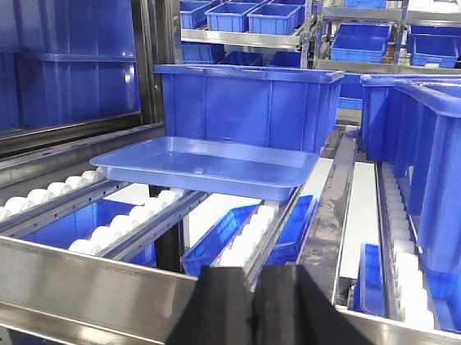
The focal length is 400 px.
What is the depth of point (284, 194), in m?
0.56
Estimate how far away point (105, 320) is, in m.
0.36
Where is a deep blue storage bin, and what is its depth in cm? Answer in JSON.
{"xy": [246, 107], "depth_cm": 82.2}
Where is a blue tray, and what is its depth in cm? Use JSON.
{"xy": [205, 163], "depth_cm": 74.7}
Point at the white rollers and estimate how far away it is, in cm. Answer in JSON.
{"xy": [119, 225], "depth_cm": 47.4}
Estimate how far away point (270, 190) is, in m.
0.56
